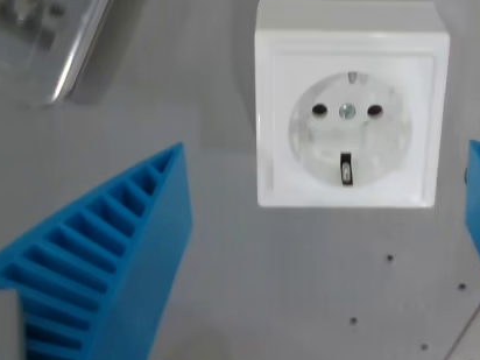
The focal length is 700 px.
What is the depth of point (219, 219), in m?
0.297
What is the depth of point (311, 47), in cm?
21.9
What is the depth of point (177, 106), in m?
0.276
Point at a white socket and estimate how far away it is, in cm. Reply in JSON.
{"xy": [351, 70], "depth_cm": 22.1}
